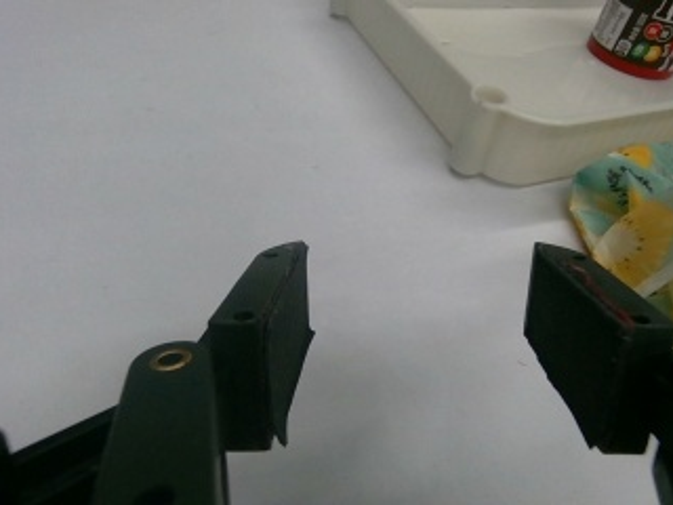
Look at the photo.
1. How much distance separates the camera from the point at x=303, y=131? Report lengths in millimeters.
215 mm
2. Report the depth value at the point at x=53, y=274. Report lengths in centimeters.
15.3 cm
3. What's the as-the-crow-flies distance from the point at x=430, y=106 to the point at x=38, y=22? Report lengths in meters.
0.211 m
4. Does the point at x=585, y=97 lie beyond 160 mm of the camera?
yes
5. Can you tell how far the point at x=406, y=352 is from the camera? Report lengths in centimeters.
14.5 cm
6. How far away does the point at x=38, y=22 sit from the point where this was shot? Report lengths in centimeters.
25.3 cm
